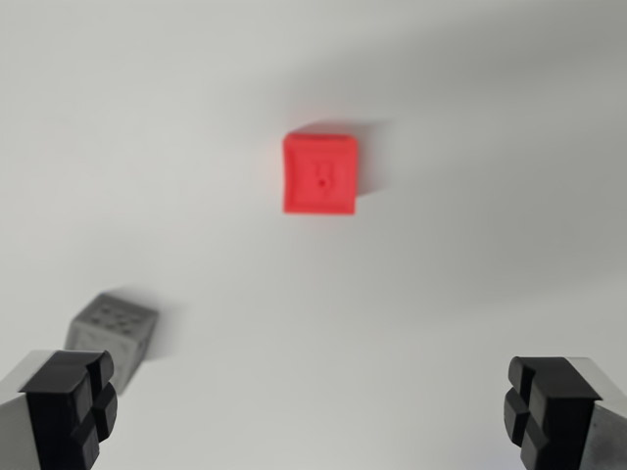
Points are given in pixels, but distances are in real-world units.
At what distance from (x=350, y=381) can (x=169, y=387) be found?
0.168 meters

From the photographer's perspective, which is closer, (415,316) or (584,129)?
(584,129)

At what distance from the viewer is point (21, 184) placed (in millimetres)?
410

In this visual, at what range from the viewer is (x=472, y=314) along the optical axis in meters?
0.444

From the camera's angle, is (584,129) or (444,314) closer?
(584,129)

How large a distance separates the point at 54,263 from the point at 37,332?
7.0 cm

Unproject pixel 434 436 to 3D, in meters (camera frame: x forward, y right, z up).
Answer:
(0.481, 0.109, -0.193)

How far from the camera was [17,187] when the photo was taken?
411 mm

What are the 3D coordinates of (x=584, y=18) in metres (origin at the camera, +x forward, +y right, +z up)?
(0.375, 0.197, 0.164)

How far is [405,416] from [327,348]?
0.340 feet

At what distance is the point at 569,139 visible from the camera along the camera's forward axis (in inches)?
15.78

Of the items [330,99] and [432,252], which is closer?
[330,99]

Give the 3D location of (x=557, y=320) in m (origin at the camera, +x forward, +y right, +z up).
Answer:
(0.446, 0.211, -0.075)

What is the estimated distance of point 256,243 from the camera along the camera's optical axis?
42.5cm

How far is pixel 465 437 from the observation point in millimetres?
481

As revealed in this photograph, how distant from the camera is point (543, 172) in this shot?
0.408 m

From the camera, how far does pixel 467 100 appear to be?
1.285 feet

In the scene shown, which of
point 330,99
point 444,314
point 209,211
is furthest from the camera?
point 444,314

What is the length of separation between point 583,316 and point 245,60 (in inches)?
14.30

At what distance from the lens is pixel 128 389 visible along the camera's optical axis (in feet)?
1.527

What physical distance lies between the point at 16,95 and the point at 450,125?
0.342 m

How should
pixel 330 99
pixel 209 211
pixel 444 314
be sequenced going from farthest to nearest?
1. pixel 444 314
2. pixel 209 211
3. pixel 330 99

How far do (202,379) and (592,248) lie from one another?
36.5 cm
